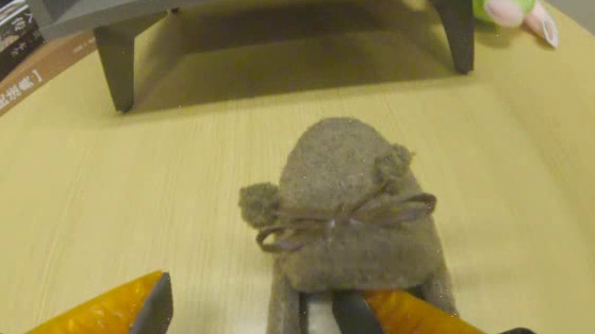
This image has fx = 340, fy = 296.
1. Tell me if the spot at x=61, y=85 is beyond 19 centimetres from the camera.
Yes.
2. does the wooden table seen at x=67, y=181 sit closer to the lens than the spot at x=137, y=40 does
Yes.
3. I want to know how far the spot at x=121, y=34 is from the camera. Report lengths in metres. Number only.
0.251
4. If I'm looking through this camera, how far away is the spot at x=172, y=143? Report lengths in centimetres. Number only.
27.3
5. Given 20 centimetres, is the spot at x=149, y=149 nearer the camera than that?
No.
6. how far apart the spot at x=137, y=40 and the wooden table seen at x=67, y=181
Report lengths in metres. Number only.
0.268
